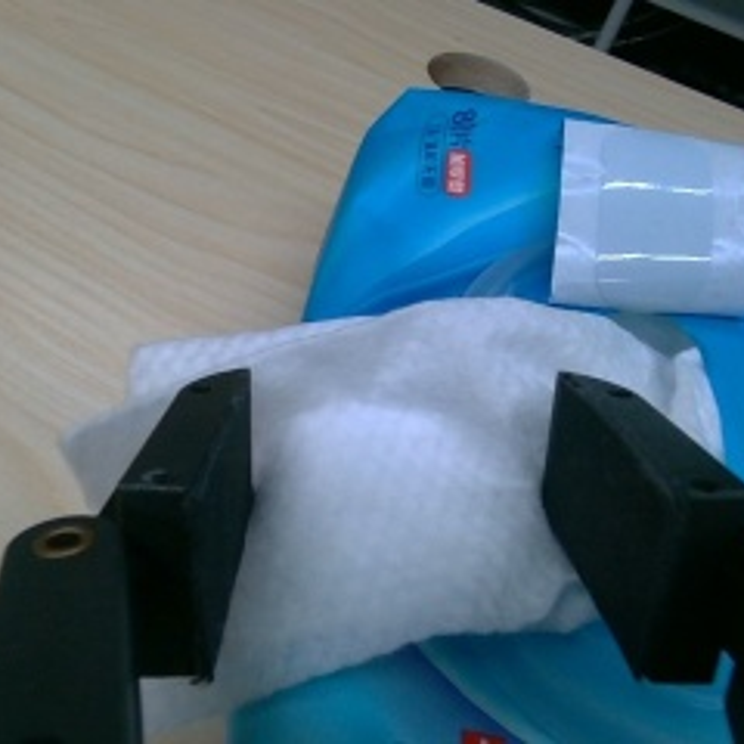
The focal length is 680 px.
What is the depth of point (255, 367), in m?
0.11
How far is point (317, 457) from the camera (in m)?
0.09
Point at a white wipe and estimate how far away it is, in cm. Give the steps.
Position in the image: (407, 451)
Edges: (361, 316), (442, 635)
Size in pixels = sqrt((442 - 361)^2 + (635 - 316)^2) = 329 px
True size: about 4.7 cm
Depth = focal length * true size / size in pixels = 680 * 4.7 / 329 = 9.7 cm
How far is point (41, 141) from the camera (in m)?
0.23
